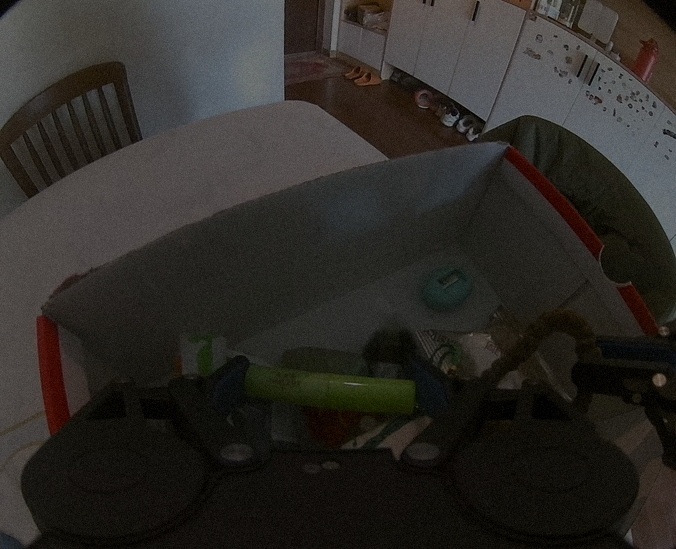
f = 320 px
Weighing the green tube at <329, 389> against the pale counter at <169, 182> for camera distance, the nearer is the green tube.
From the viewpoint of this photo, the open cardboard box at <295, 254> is 0.158 m away.
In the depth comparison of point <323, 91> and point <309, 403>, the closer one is point <309, 403>.
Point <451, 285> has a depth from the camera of 0.215 m.
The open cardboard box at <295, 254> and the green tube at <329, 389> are 0.069 m apart.
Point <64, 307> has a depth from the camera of 0.093 m.
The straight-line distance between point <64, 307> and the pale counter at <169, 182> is 0.221 m.
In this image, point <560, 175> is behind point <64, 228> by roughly 0.183 m.
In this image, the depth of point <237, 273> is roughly 0.145 m.
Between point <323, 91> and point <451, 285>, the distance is 2.170 m.
